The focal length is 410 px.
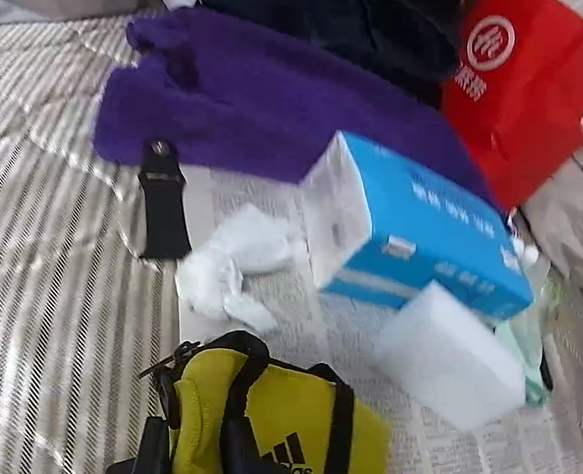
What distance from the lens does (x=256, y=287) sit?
0.21 meters

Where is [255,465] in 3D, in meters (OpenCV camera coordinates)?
(-0.007, 0.053, 0.084)

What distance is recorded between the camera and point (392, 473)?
0.562 feet

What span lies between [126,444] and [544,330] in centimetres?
35.3

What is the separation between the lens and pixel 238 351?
133mm

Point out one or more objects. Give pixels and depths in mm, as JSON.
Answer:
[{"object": "yellow pouch", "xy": [292, 409], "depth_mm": 130}]

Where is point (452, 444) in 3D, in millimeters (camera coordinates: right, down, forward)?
(101, 112, 202)

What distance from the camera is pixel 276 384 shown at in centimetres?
13.2

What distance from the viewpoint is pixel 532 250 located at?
285 millimetres

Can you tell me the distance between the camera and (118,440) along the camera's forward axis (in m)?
0.13

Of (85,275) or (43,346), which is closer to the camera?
(43,346)

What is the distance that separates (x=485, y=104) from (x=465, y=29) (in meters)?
0.14

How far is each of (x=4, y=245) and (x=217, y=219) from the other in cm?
11.5

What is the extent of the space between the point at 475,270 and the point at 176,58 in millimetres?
238

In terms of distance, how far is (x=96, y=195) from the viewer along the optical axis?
0.20m

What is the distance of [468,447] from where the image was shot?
8.13 inches

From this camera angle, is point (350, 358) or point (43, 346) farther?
point (350, 358)

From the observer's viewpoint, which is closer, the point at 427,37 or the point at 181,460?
the point at 181,460
